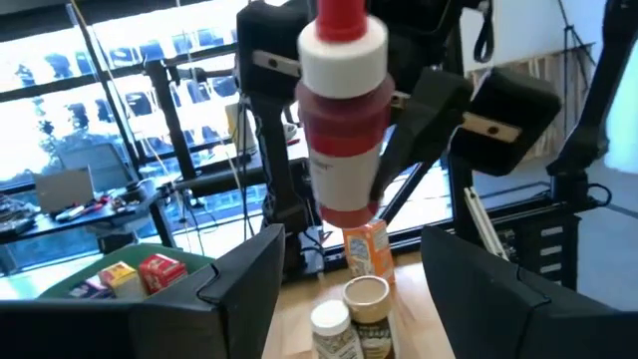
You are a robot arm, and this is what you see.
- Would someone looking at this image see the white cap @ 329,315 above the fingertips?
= Nope
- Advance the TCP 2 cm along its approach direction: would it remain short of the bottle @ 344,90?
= Nope
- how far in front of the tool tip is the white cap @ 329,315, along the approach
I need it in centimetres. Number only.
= 20.1
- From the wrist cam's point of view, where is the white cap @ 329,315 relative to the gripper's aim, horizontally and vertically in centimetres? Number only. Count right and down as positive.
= -0.2, +21.6
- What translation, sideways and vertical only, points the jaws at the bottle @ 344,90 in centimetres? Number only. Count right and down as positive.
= -0.3, -4.8
